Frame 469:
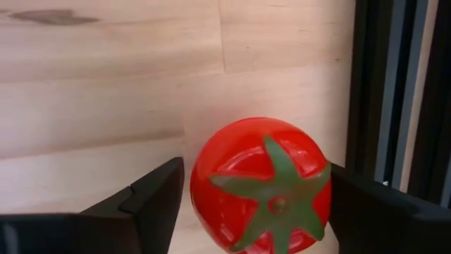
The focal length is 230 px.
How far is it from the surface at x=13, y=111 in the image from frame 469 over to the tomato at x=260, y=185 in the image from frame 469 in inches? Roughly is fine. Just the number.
4
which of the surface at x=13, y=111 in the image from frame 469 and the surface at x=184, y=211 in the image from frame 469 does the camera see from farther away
surface at x=184, y=211 in the image from frame 469
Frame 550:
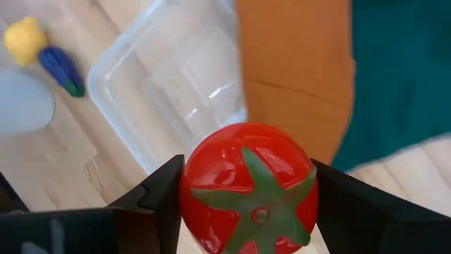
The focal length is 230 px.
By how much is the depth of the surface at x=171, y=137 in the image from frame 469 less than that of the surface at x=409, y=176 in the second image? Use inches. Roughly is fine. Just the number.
5
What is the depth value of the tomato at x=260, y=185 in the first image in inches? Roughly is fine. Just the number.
3
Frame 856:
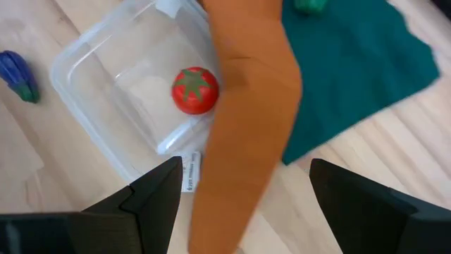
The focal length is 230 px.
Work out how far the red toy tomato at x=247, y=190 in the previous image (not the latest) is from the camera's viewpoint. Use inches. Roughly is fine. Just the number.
3
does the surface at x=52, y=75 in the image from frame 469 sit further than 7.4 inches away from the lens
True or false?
false
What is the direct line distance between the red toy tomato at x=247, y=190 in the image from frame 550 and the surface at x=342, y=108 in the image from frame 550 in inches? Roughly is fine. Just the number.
6
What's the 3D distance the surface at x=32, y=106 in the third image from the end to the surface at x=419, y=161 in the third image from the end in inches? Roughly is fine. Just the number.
8
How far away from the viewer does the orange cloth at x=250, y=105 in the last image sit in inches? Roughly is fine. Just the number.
8
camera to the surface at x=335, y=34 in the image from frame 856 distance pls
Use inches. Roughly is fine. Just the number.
12
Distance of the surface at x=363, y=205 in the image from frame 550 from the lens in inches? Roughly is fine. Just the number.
3
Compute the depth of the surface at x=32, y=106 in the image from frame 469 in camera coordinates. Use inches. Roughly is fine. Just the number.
4
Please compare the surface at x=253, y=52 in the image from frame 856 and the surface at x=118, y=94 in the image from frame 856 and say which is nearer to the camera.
surface at x=253, y=52 in the image from frame 856
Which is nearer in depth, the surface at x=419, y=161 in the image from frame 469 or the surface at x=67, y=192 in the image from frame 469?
surface at x=67, y=192 in the image from frame 469
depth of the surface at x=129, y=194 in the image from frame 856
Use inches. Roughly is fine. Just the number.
3
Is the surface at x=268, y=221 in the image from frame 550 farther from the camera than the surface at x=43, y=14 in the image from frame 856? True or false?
false
